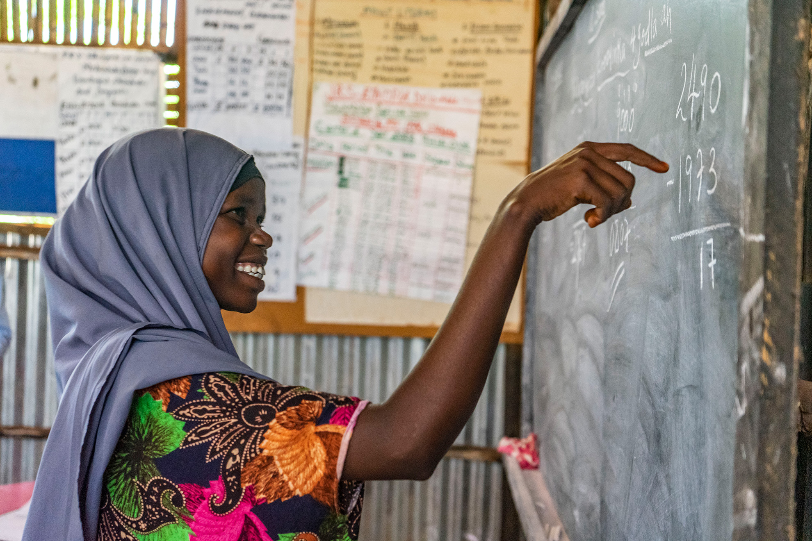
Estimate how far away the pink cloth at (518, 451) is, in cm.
215.2
